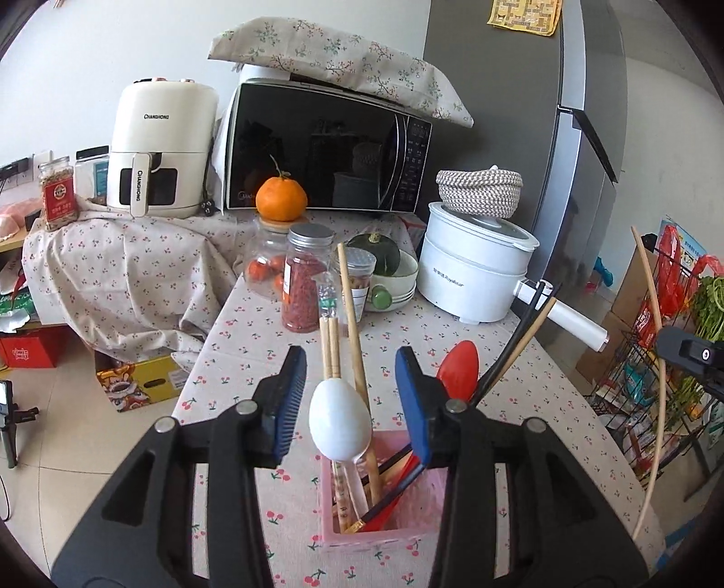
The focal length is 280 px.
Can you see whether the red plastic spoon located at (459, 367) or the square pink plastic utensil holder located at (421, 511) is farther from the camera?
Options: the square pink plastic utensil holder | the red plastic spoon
the square pink plastic utensil holder

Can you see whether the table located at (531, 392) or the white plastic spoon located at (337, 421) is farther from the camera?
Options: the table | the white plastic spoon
the table

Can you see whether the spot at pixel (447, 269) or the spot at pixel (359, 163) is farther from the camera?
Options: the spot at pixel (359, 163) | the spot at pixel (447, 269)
the spot at pixel (359, 163)

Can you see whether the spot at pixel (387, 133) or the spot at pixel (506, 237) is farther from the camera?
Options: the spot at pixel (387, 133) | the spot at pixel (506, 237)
the spot at pixel (387, 133)

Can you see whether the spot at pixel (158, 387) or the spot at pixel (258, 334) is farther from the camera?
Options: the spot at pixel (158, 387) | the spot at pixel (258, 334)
the spot at pixel (158, 387)

